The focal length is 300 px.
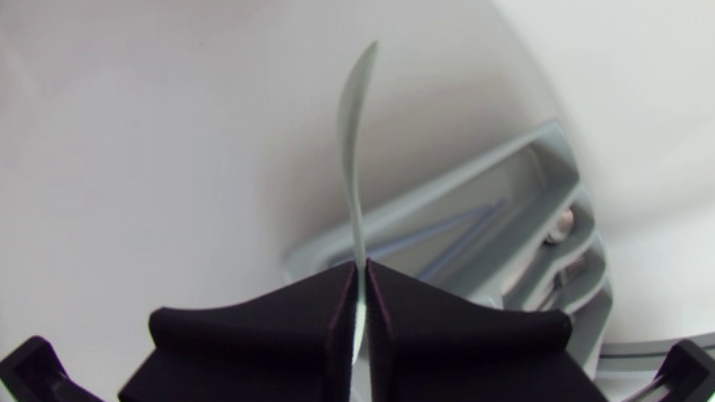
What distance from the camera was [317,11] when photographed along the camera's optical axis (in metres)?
0.248

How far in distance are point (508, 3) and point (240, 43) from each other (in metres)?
0.531

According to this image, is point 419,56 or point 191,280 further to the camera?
point 419,56

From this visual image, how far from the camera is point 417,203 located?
0.188 m

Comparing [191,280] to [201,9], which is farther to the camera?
[201,9]

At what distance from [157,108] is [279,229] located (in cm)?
12.5

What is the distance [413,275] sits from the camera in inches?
8.82

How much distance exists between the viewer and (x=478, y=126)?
0.307m

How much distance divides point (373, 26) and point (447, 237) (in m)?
0.225

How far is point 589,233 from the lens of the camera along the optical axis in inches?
11.13

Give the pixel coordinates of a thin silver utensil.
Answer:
[355,125]

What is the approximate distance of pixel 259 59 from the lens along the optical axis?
0.211m

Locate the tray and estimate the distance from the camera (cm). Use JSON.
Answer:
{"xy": [508, 177], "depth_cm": 30.7}

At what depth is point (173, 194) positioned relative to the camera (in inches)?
6.47

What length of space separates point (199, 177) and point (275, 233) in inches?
2.47

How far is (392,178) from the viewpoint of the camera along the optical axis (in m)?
0.238

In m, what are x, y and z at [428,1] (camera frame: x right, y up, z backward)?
(0.098, 0.276, -0.339)

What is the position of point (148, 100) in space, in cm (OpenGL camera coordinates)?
(-15.0, 7.0, -16.6)

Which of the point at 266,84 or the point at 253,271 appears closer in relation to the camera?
the point at 253,271
